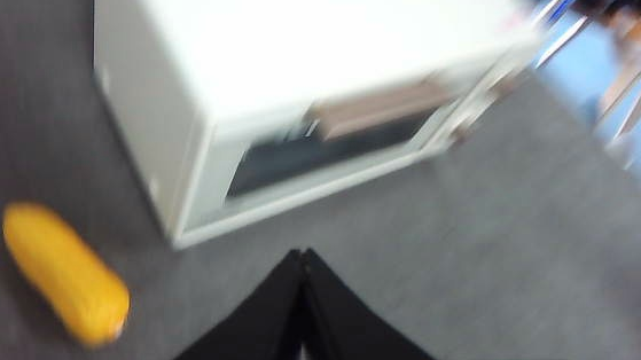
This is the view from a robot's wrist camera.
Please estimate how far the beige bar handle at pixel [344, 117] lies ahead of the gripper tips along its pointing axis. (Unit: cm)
approx. 27.5 centimeters

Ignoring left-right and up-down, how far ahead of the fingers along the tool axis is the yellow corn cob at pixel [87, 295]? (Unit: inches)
approx. 9.3 inches

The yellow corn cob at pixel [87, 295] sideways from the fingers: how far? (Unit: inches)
left 6.5 inches

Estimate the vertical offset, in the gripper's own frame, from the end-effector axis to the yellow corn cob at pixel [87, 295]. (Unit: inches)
down 6.5 inches

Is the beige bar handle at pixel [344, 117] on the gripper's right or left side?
right

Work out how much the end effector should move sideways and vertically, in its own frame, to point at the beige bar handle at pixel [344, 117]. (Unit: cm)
right 3.2 centimeters and down 3.5 centimeters

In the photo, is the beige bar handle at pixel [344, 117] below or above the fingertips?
above

